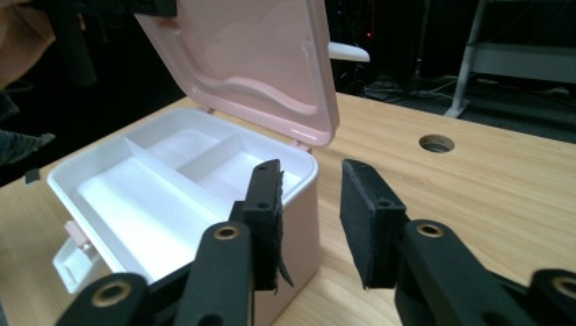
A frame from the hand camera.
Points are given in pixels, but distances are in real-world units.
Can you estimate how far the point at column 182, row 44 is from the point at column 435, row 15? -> 202.5 cm
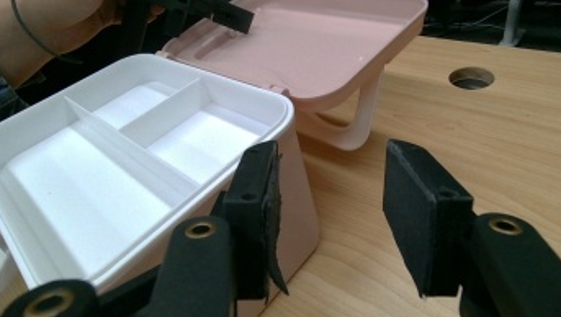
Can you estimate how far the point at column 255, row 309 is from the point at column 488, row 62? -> 39.3 cm
